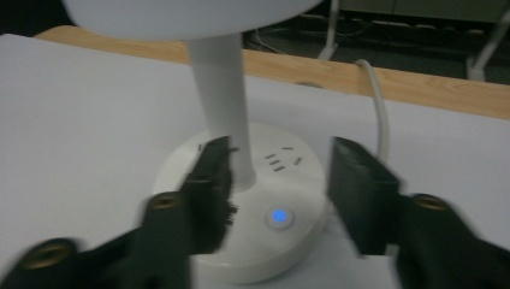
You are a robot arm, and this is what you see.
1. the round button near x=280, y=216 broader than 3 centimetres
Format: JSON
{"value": false}
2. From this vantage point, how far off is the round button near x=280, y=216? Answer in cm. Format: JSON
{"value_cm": 15.4}
